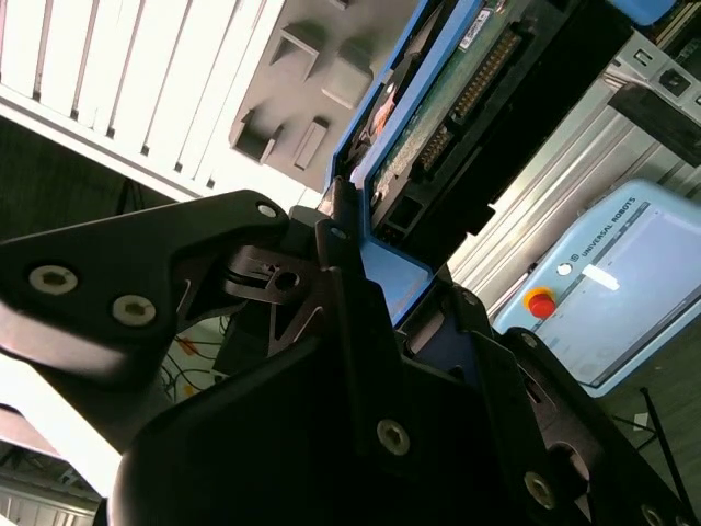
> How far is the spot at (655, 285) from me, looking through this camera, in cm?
Its depth is about 52.0 cm.
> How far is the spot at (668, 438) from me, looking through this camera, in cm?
Its depth is about 197.2 cm.
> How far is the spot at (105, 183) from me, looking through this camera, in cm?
Its depth is about 139.3 cm.
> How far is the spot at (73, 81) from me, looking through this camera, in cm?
Its depth is about 45.0 cm.
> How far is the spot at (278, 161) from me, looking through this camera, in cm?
Its depth is about 47.7 cm.
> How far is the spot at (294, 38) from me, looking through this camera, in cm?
Its depth is about 37.6 cm.
